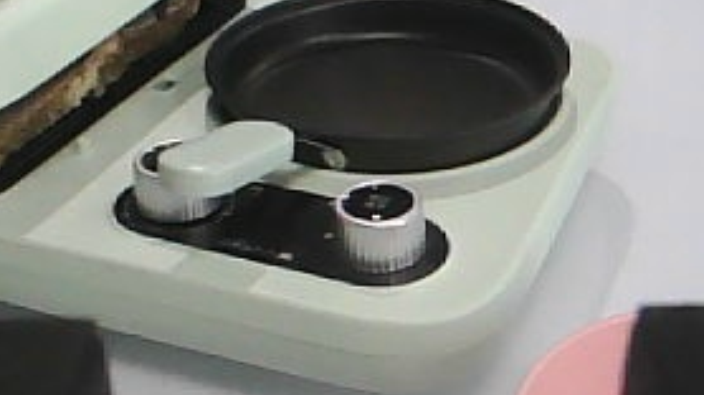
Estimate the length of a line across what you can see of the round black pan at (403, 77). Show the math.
Physical span ≈ 15.6 cm
Edge pixels: (208, 78), (565, 78)
Span in pixels = 565 - 208 = 357 px
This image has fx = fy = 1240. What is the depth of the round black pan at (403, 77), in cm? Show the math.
Depth = focal length × physical span / span in pixels = 1240 × 15.6 / 357 = 54.2 cm
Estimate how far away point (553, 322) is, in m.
0.500
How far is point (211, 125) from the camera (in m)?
0.540
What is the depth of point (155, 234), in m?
0.461
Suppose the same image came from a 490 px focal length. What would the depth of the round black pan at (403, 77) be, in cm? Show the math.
Depth = focal length × physical span / span in pixels = 490 × 15.6 / 357 = 21.4 cm
